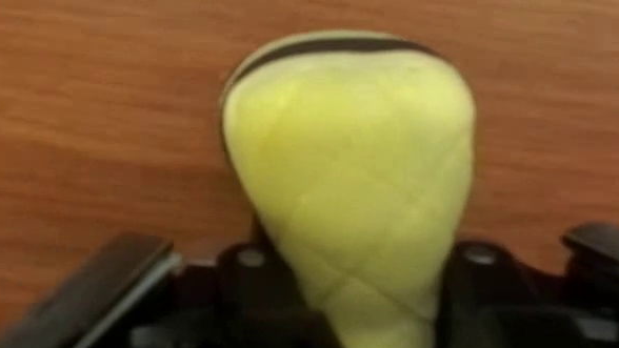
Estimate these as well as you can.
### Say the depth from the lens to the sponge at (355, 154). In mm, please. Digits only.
140

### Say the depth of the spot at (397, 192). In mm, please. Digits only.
141

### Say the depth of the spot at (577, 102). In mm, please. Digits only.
209

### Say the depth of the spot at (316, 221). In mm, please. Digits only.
141

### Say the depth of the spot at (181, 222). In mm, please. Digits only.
207

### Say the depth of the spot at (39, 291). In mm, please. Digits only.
207

